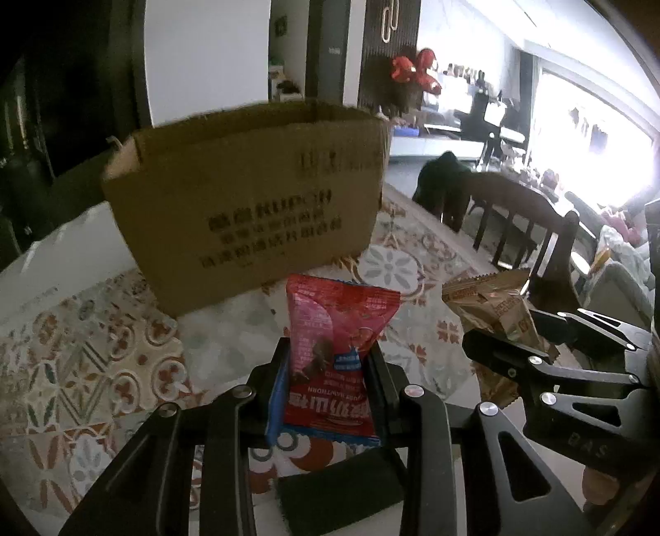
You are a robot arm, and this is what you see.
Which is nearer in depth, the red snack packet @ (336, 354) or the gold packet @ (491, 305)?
The red snack packet is the nearer one.
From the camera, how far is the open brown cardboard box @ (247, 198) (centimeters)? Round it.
The open brown cardboard box @ (247, 198) sits about 17 cm away.
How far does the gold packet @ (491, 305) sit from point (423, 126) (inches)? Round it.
The distance is about 107 in.
